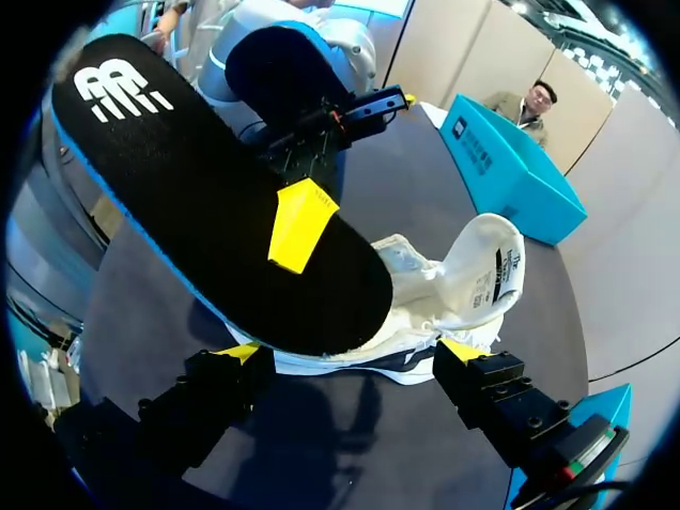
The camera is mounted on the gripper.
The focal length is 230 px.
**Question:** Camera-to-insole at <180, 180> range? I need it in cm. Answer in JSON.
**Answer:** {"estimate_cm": 6.2}

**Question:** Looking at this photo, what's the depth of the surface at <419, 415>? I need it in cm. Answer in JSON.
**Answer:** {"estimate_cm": 18.6}

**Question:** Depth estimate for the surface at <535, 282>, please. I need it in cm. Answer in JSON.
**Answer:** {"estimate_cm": 31.1}

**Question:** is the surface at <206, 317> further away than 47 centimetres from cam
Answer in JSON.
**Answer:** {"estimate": false}

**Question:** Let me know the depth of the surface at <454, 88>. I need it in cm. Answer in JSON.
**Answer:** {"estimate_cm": 139.0}

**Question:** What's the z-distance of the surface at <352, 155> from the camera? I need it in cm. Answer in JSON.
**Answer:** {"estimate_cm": 39.0}

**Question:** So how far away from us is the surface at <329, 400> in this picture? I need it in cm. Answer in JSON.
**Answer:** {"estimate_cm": 18.7}

